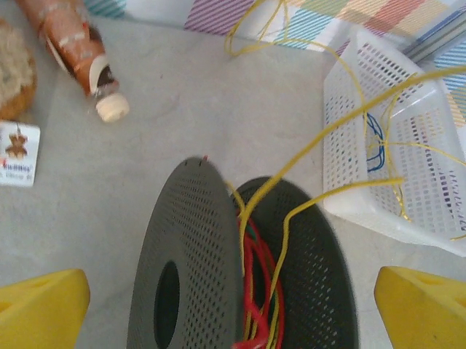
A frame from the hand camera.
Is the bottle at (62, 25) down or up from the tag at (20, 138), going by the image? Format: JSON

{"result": "up"}

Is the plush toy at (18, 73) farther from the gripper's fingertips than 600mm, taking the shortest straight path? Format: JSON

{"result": false}

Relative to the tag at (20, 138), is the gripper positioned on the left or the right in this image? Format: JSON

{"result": "right"}

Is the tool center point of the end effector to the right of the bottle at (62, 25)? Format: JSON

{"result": true}

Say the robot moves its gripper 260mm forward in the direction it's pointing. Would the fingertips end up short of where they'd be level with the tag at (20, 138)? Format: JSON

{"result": false}

